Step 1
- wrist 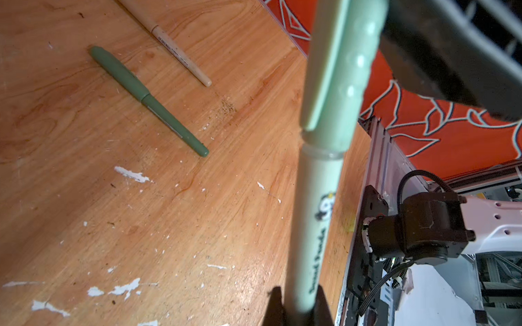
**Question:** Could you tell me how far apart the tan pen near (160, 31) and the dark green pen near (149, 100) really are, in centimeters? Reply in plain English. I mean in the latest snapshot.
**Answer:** That's roughly 8.8 centimetres.

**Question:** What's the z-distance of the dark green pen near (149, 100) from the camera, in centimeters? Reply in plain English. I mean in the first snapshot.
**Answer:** 25.6 centimetres, roughly.

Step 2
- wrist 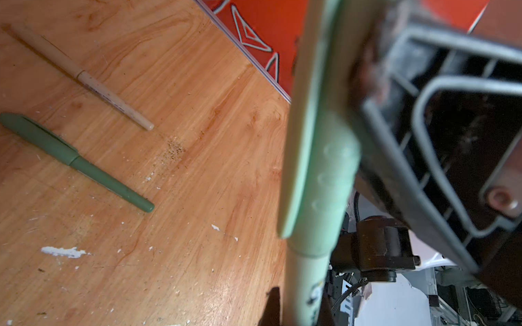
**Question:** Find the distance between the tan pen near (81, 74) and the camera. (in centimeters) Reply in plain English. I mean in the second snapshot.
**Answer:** Depth: 26.8 centimetres.

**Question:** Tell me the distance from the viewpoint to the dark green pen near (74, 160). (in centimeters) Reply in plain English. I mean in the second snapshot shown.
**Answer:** Depth: 24.3 centimetres.

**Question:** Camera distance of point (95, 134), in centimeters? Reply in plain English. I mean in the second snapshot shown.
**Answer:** Maybe 26.8 centimetres.

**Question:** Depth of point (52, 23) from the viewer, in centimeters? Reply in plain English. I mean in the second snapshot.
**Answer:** Approximately 27.9 centimetres.

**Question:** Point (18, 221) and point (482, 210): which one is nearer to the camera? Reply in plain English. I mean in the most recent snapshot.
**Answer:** Point (482, 210) is closer to the camera.

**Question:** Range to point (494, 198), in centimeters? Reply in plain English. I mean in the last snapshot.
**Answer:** Depth: 5.9 centimetres.

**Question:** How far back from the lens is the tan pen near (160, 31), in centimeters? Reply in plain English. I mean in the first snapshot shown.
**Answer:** About 28.9 centimetres.

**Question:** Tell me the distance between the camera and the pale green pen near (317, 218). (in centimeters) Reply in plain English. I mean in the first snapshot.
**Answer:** Around 5.8 centimetres.

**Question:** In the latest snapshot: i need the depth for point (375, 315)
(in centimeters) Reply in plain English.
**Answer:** I'd estimate 44.3 centimetres.

